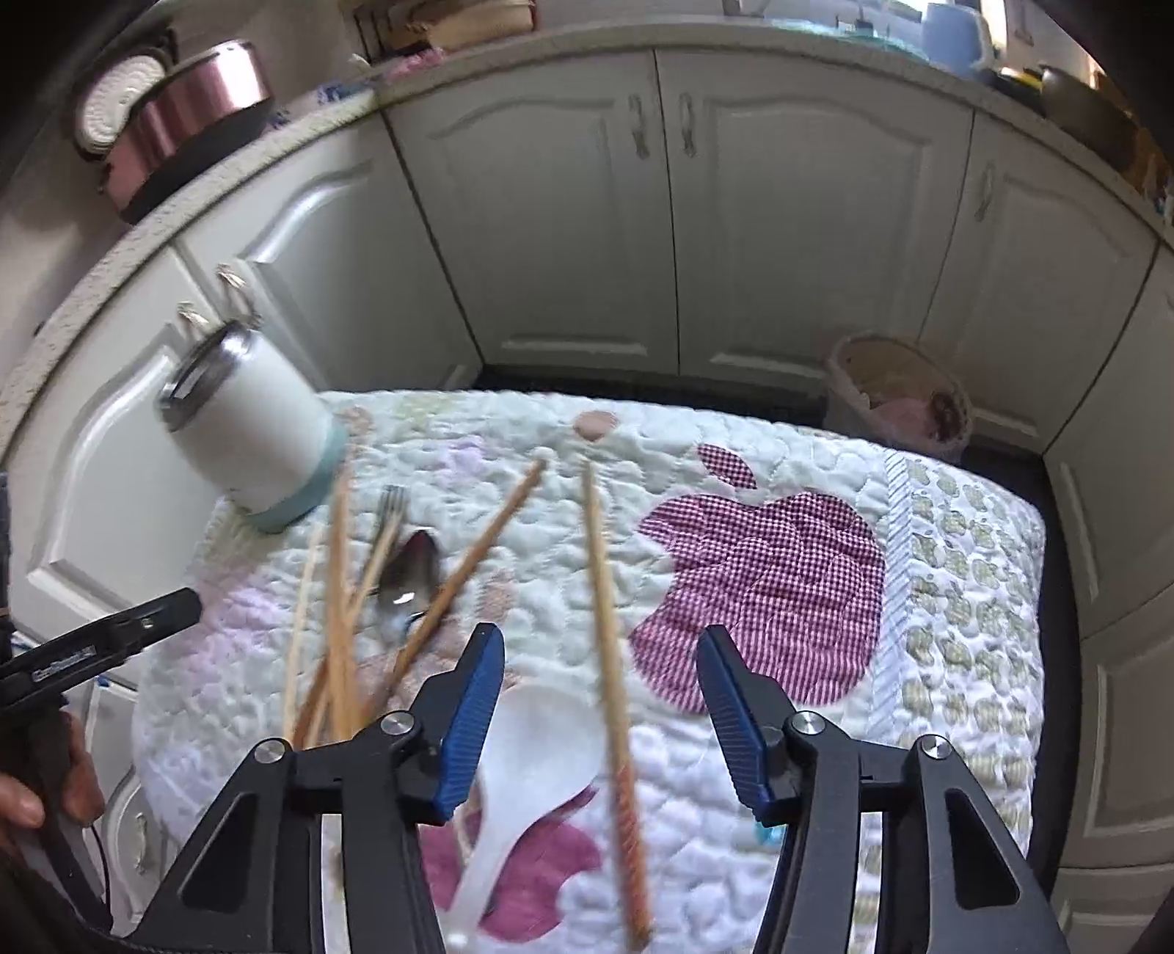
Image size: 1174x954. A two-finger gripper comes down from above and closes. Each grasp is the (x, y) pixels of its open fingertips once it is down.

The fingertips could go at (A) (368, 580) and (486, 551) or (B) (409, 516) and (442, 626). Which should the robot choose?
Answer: B

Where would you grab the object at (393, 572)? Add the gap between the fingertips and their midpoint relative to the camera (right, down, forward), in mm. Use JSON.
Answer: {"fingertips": [[396, 525], [451, 620]], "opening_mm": 70, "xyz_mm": [-88, 25, 222]}

